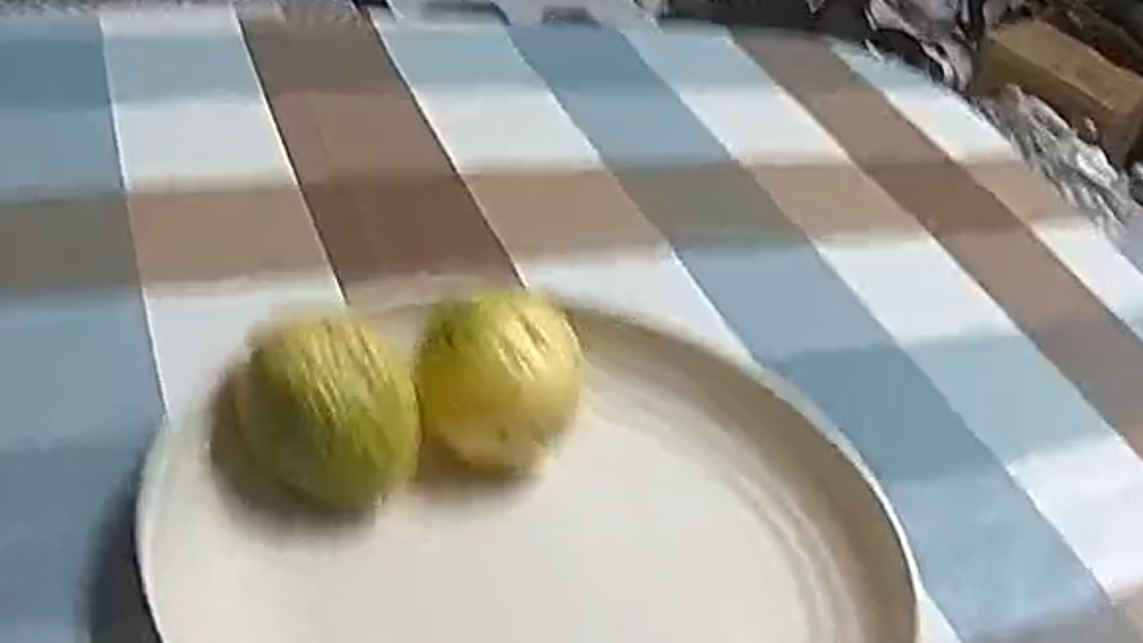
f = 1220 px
the yellow fruit at (501,363) physical width	0.051 m
width of the green fruit at (326,417) in scene	0.053 m
Euclidean the green fruit at (326,417)–the yellow fruit at (501,363)	0.060 m
the green fruit at (326,417) camera depth	0.348 m
